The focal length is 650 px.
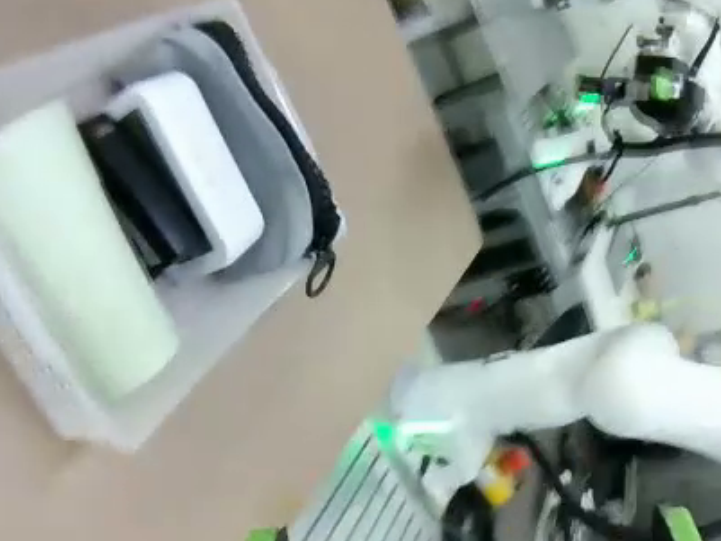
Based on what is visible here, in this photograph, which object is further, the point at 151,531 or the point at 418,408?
the point at 418,408

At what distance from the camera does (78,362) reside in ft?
1.132

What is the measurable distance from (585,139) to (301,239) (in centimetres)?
167.7

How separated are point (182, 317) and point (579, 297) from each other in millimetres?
1701

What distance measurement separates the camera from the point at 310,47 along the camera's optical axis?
68.8 centimetres

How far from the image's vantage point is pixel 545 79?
1.951 metres

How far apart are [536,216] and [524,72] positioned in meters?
0.421

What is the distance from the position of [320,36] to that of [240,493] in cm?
49.6

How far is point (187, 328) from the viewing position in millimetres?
439

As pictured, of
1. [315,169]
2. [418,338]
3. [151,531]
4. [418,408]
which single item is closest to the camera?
[151,531]

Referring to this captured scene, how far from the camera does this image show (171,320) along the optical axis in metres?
0.411

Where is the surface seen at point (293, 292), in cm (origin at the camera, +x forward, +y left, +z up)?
(58.4, 6.0, -1.9)

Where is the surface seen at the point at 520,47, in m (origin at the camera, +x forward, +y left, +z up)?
(1.793, -0.453, 0.658)

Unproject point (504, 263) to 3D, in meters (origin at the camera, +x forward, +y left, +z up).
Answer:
(2.407, -0.537, 0.031)

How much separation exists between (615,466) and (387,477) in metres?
2.222

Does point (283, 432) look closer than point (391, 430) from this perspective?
Yes

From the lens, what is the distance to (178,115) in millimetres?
413

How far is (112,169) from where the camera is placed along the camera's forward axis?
399 millimetres

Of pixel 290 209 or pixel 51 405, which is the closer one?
pixel 51 405

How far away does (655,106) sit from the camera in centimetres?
69.6

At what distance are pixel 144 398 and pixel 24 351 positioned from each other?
0.256 feet

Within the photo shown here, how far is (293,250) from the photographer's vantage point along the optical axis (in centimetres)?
47.5

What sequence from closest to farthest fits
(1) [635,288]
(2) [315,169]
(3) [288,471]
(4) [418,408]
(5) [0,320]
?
(5) [0,320] < (2) [315,169] < (3) [288,471] < (4) [418,408] < (1) [635,288]
